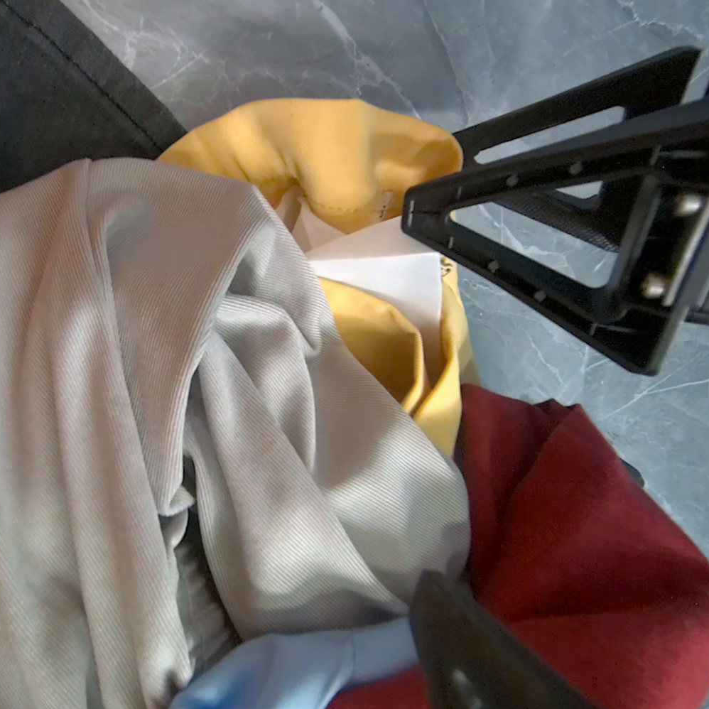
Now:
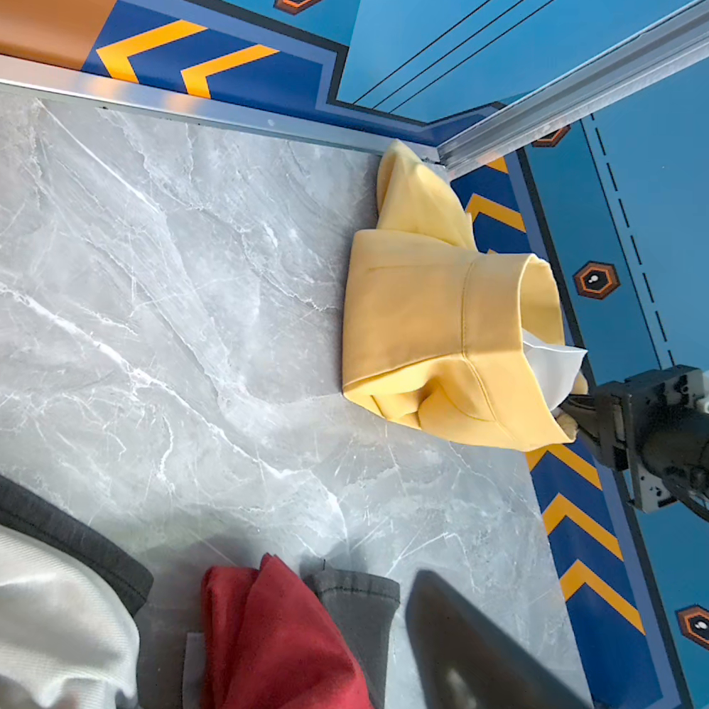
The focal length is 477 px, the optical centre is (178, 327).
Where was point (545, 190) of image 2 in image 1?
out of view
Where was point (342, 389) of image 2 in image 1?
hidden
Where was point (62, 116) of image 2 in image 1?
out of view
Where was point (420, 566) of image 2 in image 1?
[666, 410]
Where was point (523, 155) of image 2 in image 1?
out of view
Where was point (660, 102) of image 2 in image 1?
out of view
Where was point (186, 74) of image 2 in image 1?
out of view
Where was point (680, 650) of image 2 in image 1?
out of view
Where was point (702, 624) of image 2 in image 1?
out of view
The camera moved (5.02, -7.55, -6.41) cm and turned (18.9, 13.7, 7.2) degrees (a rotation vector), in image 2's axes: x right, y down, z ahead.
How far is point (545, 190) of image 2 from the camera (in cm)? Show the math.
Match in image 1: out of view, so can't triangulate
Depth ≈ 64.5 cm
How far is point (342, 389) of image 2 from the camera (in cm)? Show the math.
Match in image 1: hidden, so can't triangulate
Depth ≈ 46.1 cm
